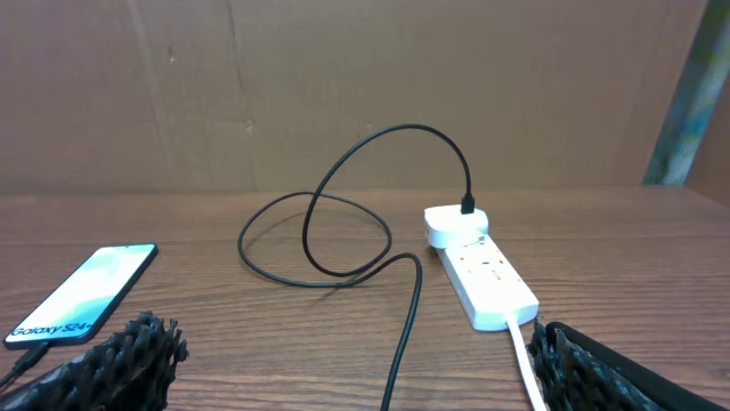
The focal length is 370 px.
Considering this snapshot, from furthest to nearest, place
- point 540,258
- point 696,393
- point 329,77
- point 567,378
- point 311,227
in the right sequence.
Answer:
point 329,77 > point 311,227 > point 540,258 > point 696,393 > point 567,378

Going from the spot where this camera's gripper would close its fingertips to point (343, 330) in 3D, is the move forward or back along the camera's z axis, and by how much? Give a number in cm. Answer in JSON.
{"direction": "forward", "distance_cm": 24.7}

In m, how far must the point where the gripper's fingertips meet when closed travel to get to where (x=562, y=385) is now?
0.049

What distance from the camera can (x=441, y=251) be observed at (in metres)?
0.424

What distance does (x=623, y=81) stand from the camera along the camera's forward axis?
1.805 feet

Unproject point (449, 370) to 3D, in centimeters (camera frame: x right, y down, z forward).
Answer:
(7.1, 13.4, 29.8)

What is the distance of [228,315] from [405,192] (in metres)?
0.351

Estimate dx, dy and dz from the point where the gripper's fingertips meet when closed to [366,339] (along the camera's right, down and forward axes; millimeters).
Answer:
(5, 86, 236)

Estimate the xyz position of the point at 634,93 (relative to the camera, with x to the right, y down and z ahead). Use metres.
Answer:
(0.415, -0.169, 0.557)

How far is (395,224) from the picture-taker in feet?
1.708

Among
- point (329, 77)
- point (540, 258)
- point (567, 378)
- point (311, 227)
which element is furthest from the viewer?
point (329, 77)

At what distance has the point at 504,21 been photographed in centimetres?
51.8

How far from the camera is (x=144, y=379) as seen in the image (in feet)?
0.261

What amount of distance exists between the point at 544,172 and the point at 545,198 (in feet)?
0.185

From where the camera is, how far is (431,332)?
0.336 m

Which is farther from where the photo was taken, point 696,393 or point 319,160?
point 319,160

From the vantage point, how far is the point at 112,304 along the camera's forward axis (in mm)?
373

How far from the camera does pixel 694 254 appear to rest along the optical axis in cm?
43.3

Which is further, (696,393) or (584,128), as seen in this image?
(584,128)

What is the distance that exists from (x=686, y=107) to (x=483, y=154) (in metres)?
0.311

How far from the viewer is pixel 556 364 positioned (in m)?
0.089

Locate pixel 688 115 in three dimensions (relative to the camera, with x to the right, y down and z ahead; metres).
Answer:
(0.507, -0.137, 0.569)

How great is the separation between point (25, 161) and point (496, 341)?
78.9cm

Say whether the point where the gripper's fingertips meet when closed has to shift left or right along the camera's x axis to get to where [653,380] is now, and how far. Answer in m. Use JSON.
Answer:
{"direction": "right", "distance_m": 0.052}

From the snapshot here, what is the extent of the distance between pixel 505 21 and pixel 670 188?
15.39 inches

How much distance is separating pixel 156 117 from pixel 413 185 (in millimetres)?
434

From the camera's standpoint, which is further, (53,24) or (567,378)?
(53,24)
